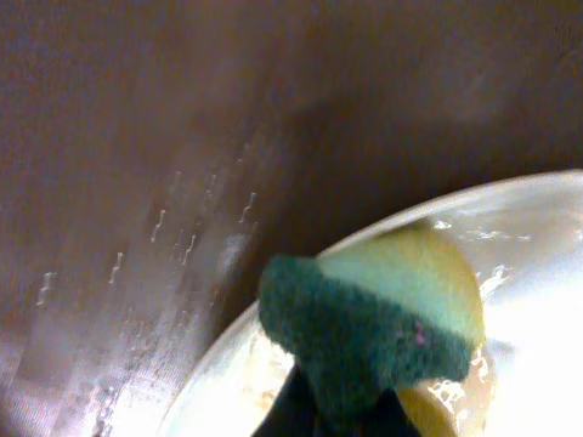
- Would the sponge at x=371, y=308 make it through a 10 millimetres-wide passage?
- Nope.
